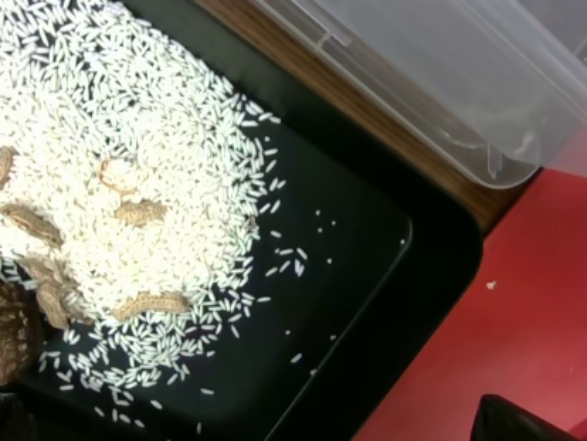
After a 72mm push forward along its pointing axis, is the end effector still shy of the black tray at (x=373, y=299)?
Yes
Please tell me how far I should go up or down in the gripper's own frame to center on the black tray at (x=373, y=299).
48mm down
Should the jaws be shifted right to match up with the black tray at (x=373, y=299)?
Yes
